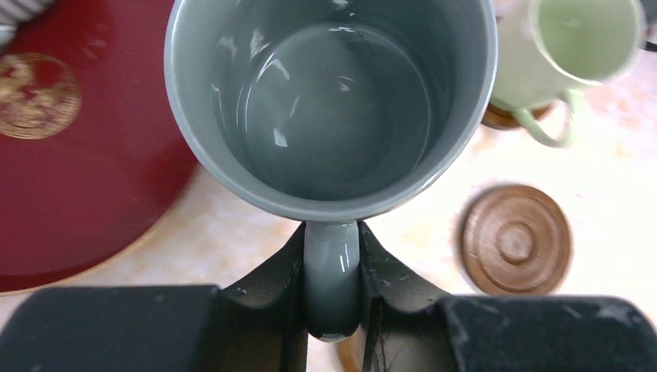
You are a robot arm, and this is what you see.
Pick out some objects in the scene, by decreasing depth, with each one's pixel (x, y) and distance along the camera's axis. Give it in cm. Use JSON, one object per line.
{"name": "brown wooden coaster", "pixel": [495, 118], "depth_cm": 31.4}
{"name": "brown wooden coaster", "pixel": [516, 239], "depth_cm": 31.3}
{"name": "light green mug", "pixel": [550, 50], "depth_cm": 28.4}
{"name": "dark red round tray", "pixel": [94, 153], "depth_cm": 26.8}

